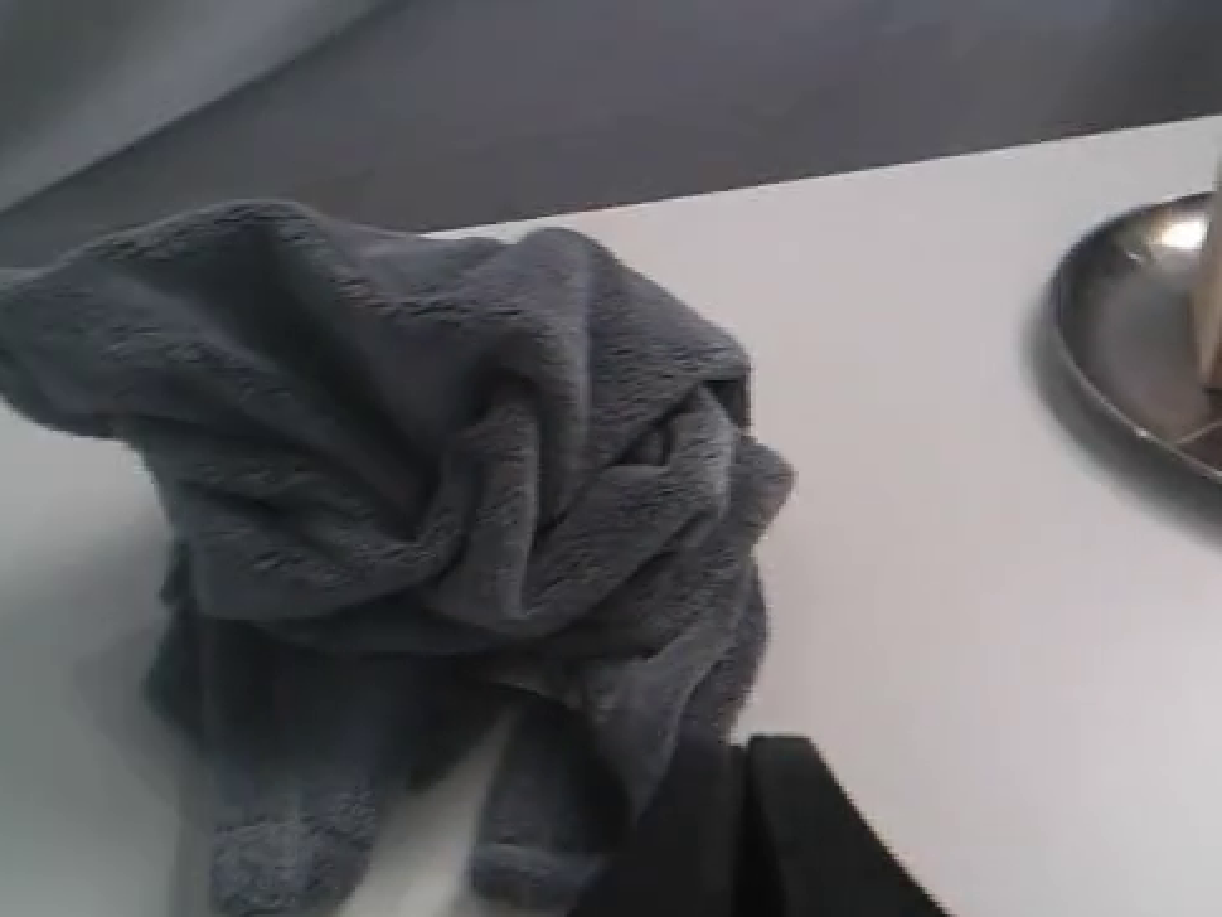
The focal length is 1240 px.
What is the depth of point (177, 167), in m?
1.05
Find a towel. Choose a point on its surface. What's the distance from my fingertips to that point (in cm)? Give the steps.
Where the fingertips would meet: pixel (751, 879), depth ≈ 12.0 cm
Towel: pixel (462, 472), depth ≈ 33.5 cm
Forward = object depth − fingertip depth = 33.5 − 12.0 = 21.5 cm
Right of the fingertips ≈ -7.5 cm
Down from the fingertips ≈ -5.3 cm
Straight-line distance = √(forward² + right² + down²) = √(21.5² + (-7.5)² + (-5.3)²) = 23.4 cm
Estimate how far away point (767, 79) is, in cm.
110.9
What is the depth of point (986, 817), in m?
0.35
